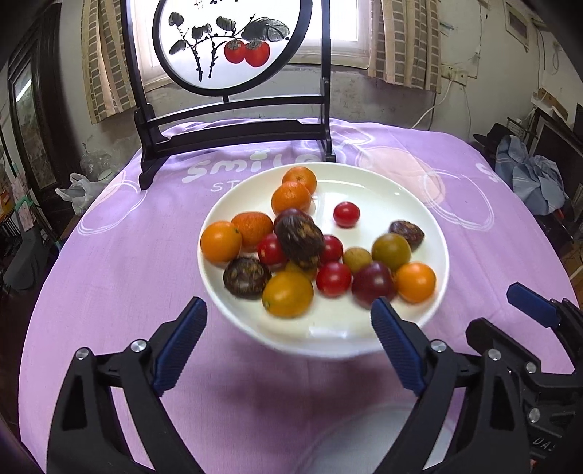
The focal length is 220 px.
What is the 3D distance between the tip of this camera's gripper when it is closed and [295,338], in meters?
0.049

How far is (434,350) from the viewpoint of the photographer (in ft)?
0.212

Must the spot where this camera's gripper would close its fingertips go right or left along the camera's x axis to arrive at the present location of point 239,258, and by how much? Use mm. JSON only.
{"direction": "left", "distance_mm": 43}

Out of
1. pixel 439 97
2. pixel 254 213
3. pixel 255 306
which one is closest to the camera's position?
pixel 255 306

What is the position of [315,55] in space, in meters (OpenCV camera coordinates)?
(0.111, -0.771, 0.696)

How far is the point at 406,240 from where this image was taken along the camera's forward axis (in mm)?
206

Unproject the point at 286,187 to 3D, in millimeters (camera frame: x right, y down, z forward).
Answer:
(-2, -57, 237)

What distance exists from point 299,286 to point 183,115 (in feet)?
1.194

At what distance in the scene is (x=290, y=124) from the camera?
0.360m

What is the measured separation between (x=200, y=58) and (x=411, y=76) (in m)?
0.757

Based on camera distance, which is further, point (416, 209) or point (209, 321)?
point (416, 209)

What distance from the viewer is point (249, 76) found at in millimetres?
278

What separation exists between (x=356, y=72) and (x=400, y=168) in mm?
732

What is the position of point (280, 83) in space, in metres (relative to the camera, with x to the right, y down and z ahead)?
(-0.034, -0.675, 0.794)

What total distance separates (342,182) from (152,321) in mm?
284

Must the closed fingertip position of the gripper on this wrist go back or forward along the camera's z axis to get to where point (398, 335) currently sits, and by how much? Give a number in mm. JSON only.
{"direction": "back", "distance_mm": 52}

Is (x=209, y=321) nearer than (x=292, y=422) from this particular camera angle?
No

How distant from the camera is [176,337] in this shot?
0.252 ft

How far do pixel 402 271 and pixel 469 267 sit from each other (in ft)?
0.422

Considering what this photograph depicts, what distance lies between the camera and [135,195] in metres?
0.334

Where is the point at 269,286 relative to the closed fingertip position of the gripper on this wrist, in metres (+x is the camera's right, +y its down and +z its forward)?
(-0.014, 0.000, 0.034)

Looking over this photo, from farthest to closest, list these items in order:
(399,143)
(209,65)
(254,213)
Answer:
1. (399,143)
2. (209,65)
3. (254,213)

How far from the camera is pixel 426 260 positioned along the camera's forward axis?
7.99 inches

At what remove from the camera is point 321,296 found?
19.4 cm

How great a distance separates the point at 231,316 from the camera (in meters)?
0.152

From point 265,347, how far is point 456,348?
0.590 feet

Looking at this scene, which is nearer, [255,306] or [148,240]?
[255,306]
